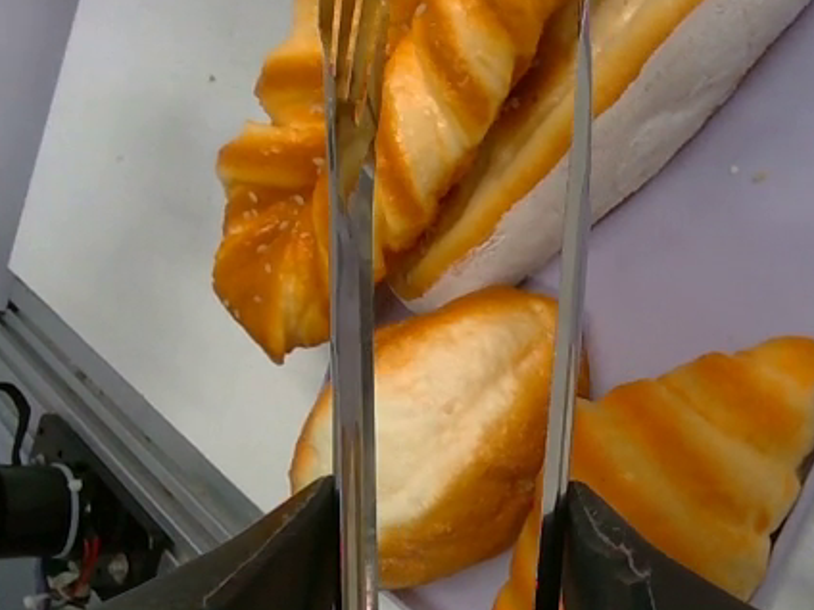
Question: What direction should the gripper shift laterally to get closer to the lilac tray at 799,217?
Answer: right

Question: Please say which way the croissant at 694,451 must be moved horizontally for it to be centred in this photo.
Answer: left

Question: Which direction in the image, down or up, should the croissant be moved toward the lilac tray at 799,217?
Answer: up

